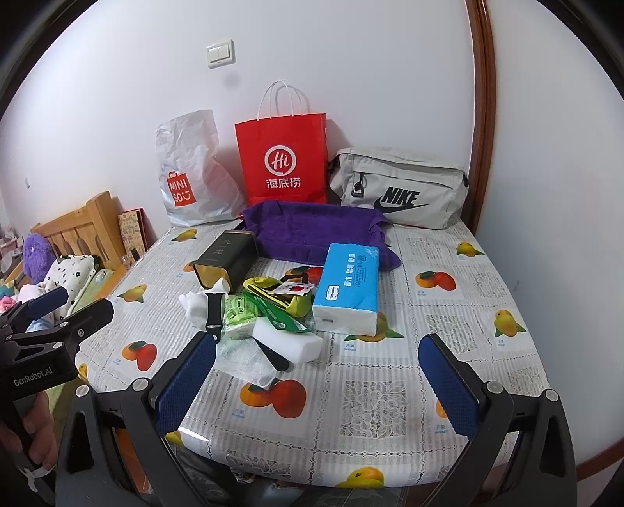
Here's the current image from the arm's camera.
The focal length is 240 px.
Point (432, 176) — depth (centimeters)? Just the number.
53.6

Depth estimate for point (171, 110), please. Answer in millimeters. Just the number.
588

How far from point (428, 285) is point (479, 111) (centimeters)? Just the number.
60.5

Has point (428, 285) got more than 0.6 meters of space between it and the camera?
nope

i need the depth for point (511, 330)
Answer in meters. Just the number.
0.298

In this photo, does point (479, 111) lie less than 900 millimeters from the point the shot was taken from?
yep

